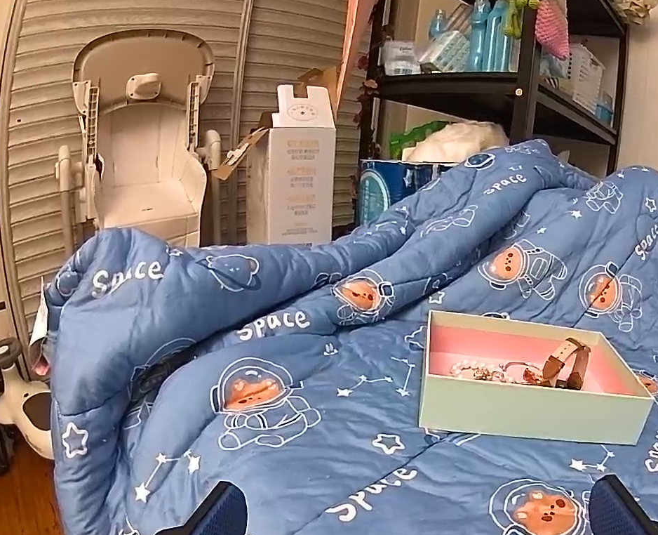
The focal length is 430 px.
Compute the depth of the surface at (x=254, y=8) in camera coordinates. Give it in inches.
58.2 in
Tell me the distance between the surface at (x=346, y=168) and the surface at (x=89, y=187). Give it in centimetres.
118.4 cm
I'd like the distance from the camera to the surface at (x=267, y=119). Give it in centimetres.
73.1 cm
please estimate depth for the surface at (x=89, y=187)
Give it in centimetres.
111.0 cm
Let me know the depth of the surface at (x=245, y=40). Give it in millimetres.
1492 mm
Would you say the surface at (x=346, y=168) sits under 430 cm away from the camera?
yes
